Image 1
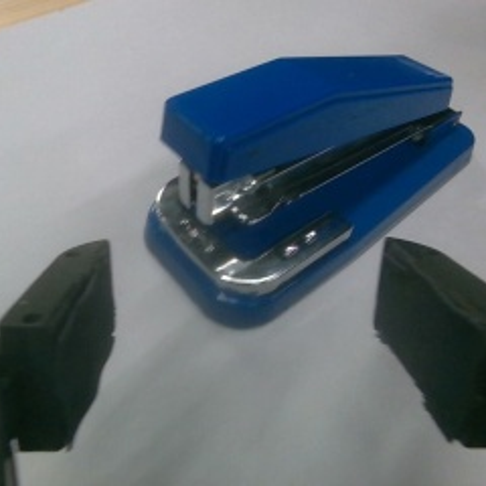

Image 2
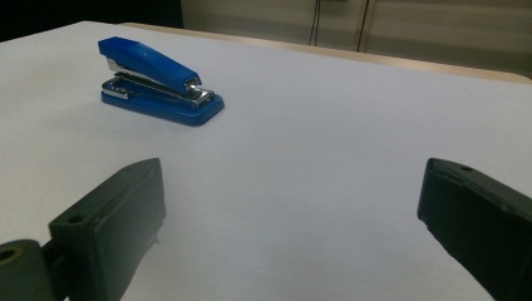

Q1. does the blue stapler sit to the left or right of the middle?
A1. left

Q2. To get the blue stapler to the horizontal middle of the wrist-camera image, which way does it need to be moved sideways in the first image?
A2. left

